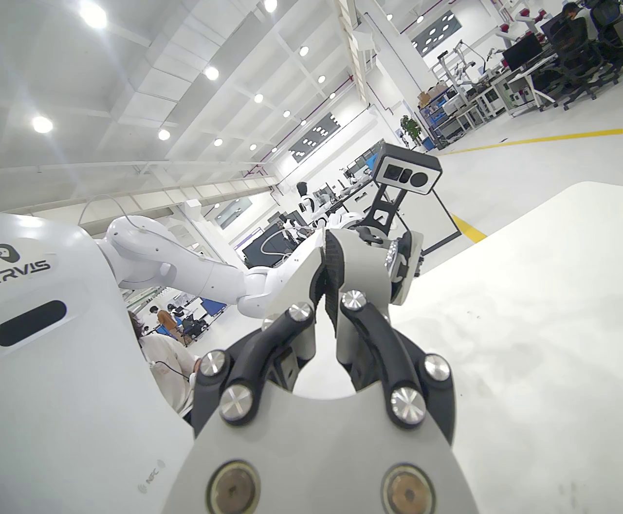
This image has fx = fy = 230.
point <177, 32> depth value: 9 feet
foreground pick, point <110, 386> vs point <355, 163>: Point <110, 386>
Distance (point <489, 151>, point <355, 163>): 10 feet
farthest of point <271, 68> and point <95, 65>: Point <271, 68>
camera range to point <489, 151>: 12 feet
